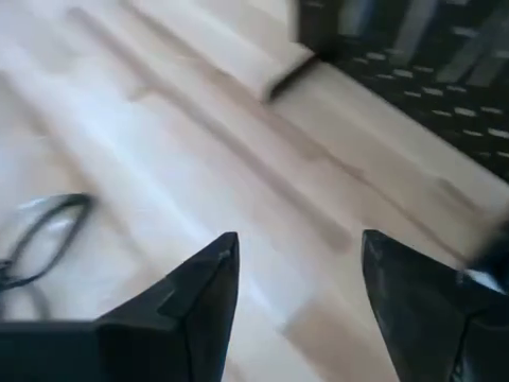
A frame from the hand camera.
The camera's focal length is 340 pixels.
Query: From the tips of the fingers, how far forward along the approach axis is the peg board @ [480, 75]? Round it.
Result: About 12 centimetres along the axis.
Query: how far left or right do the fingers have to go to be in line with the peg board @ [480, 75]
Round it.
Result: For the peg board @ [480, 75]: 12 centimetres right.
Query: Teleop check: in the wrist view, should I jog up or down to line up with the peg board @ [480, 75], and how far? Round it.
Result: Approximately 5 centimetres up.
